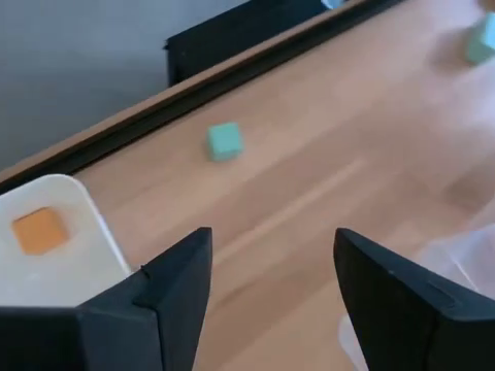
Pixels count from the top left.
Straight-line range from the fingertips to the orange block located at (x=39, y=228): 10.1 inches.
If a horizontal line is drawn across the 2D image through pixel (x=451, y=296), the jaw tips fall above it.
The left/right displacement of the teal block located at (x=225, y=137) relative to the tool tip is 1.1 inches left.
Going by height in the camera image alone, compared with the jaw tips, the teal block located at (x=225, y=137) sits higher.
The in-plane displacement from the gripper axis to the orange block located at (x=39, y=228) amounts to 7.3 inches left and 2.9 inches down.
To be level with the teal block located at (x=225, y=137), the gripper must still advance 9.8 inches.
